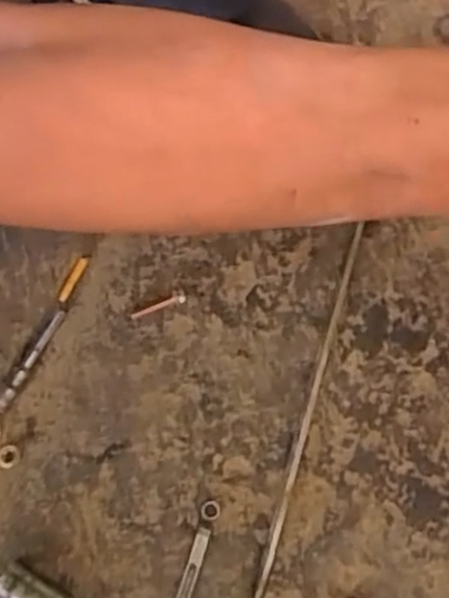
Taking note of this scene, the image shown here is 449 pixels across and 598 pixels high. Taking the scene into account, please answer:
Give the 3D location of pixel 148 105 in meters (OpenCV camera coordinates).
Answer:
(-0.025, -0.064, 0.248)

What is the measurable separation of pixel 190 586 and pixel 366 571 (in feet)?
0.39

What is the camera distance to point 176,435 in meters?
0.54

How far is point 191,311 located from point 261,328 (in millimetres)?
53

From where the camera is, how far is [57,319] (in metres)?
0.56

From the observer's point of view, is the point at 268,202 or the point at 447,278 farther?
the point at 447,278

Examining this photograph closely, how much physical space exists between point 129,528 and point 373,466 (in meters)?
0.17

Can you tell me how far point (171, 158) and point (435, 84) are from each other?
9.3cm

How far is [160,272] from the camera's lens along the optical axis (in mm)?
571

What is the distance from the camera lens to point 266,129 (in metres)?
0.25

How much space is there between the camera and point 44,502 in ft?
1.74

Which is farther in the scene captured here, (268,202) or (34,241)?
(34,241)

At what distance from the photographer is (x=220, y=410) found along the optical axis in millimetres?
544

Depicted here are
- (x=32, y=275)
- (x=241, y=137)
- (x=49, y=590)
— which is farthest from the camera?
(x=32, y=275)

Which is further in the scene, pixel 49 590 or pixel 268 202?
pixel 49 590

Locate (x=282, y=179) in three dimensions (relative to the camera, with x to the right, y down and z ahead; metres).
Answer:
(0.020, -0.042, 0.263)

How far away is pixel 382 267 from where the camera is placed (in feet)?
1.87

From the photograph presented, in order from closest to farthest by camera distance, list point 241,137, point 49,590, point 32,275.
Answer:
point 241,137
point 49,590
point 32,275

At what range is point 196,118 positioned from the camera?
0.820ft

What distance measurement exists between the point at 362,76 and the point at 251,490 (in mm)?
345

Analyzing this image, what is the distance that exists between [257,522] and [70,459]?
13.6 cm

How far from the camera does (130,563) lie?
1.706ft

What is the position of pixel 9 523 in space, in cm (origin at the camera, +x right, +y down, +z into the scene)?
(-14.6, 15.2, 52.5)
